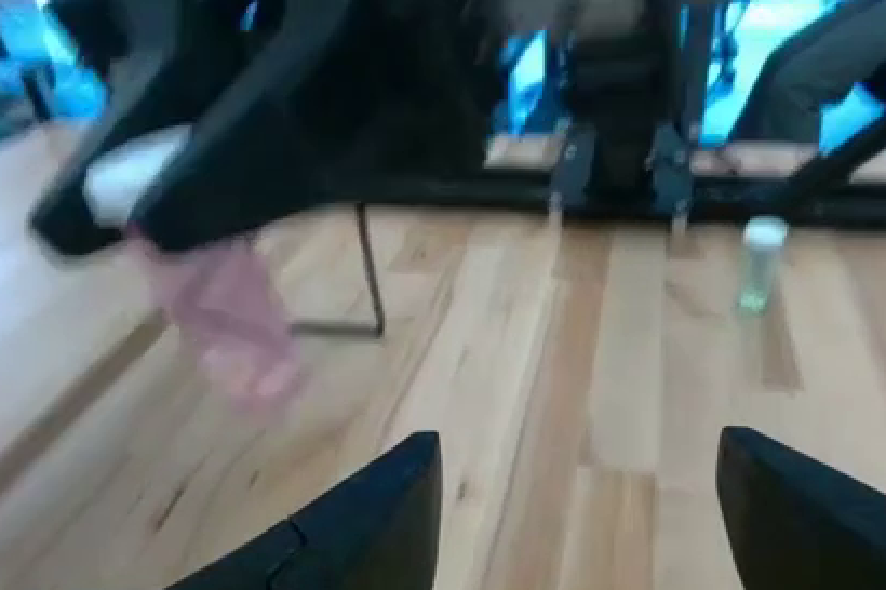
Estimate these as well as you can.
Prompt: Left or right of the gripper: the pink bottle at (212, 282)?
Response: left

Prompt: Up or down, and how much, to bring the fingers in line with the pink bottle at (212, 282) in the wrist camera picture? Report lengths in inches. Positive means up.
Response: 0.6

Prompt: How far ahead along the tool axis is the pink bottle at (212, 282) from the TCP? Report lengths in inches.
Response: 1.9

